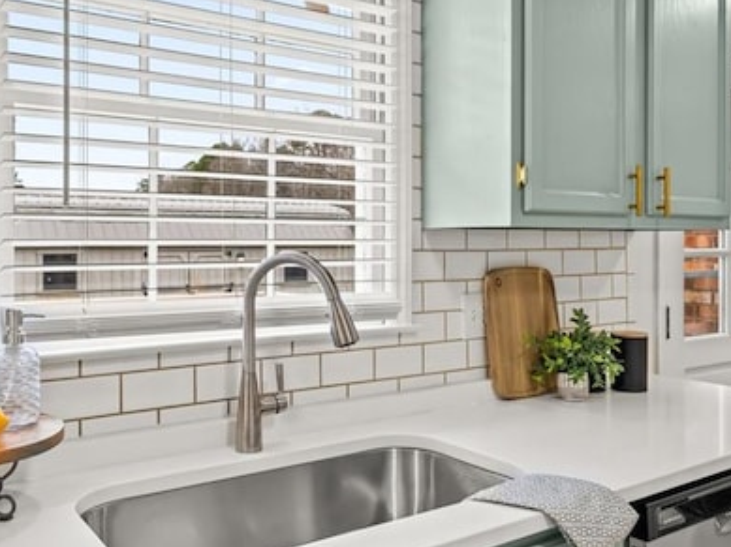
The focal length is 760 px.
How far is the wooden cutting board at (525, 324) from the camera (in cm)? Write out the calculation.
Opposite edges: (518, 265), (526, 398)
Physical span ≈ 38.0 cm
Span in the image = √((526 − 518)² + (398 − 265)²) = 133 px
Distance from the camera = focal length × physical span / span in the image = 760 × 38.0 / 133 = 217.1 cm
